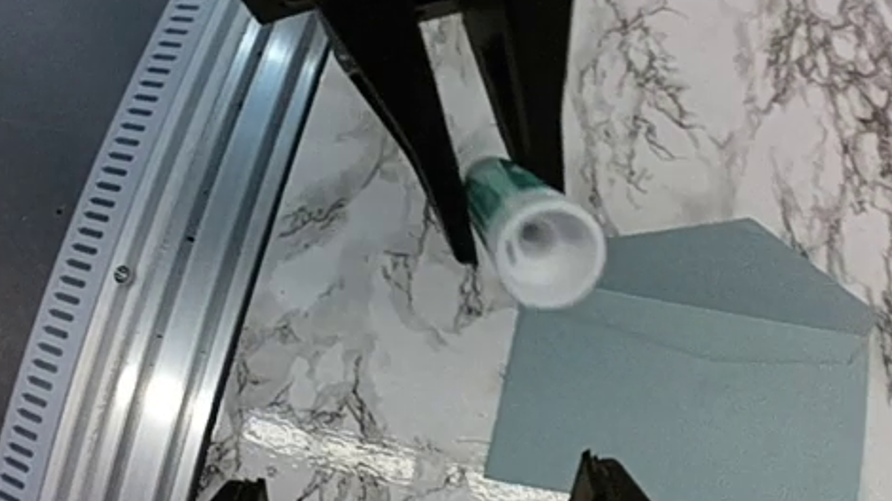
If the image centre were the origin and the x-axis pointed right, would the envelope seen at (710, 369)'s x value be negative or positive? Positive
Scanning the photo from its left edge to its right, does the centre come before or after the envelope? Before
